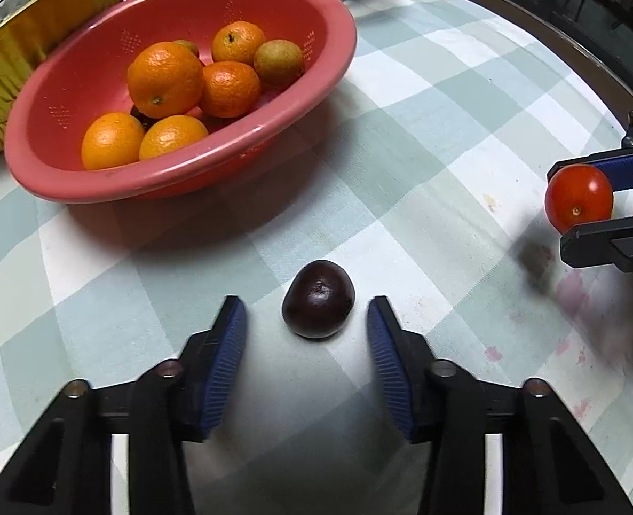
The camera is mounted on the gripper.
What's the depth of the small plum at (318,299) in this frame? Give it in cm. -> It's about 11.3 cm away.
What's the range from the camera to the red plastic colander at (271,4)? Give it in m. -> Roughly 0.164 m.
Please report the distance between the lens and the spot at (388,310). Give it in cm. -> Around 11.3 cm.
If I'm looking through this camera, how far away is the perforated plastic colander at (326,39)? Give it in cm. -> 12.6 cm from the camera.
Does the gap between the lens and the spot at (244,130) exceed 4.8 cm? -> Yes.
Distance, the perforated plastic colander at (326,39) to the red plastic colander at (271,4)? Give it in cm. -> Just about 8.1 cm.
